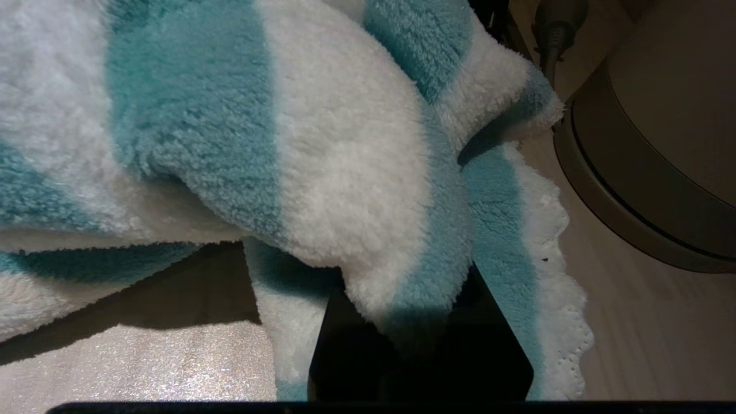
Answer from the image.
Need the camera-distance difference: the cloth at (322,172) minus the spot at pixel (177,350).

Approx. -6.7 centimetres.

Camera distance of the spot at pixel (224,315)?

Approx. 15.2 centimetres.

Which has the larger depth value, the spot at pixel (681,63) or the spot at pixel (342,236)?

The spot at pixel (681,63).

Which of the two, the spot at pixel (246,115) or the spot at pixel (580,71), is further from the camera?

The spot at pixel (580,71).

